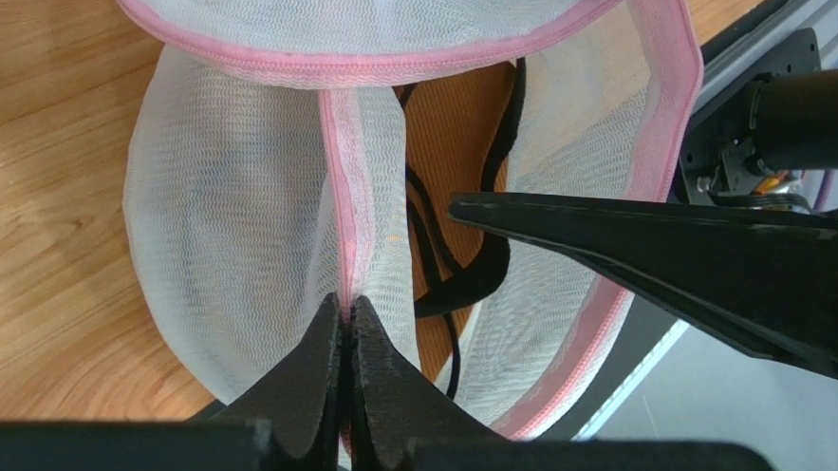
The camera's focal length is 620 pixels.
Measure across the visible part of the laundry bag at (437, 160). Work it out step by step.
True size: about 15.6 cm
Endpoints: (129, 160), (675, 160)
Apparent size = 675 - 129 = 546 px
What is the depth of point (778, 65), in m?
0.429
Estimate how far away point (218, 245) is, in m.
0.178
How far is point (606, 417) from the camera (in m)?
0.354
